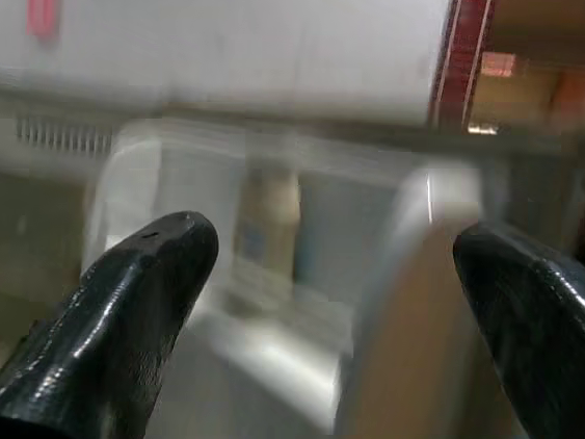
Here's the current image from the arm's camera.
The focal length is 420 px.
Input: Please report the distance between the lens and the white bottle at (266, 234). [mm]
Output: 264 mm
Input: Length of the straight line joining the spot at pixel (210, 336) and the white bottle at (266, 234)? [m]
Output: 0.07 m
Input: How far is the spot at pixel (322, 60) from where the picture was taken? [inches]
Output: 35 in
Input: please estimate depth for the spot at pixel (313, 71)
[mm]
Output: 897 mm
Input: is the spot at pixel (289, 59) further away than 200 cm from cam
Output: No
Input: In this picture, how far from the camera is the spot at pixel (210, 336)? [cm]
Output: 27 cm
